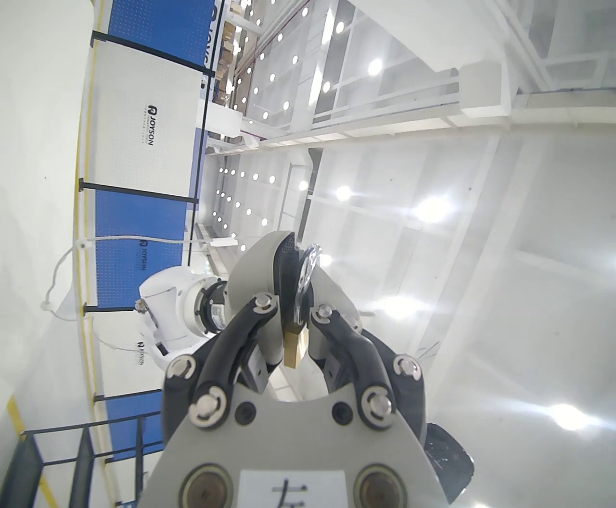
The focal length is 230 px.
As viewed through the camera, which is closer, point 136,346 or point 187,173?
point 187,173

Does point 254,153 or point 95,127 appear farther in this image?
point 254,153

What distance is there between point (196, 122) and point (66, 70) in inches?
111.26

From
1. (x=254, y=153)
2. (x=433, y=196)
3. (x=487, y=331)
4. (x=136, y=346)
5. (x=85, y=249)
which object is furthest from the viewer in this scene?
(x=254, y=153)

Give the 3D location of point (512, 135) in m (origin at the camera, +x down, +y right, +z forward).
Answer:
(-2.213, 3.941, 3.955)

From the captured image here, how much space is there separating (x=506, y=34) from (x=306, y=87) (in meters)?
7.01

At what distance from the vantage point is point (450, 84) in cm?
447.2

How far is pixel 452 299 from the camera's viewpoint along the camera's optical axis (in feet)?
16.15

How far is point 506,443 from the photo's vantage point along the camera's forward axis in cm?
384.0

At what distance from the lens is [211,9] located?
233.3 centimetres

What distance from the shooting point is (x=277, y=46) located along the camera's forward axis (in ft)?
30.99

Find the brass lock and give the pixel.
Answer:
[292,347]

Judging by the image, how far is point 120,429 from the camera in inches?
142.56

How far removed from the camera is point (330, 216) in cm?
758.3

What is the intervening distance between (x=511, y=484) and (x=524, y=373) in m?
2.16

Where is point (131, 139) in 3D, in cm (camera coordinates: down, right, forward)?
(-128.8, -188.9, 246.4)

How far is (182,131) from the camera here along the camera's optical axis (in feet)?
8.71

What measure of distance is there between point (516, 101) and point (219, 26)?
4.58 metres
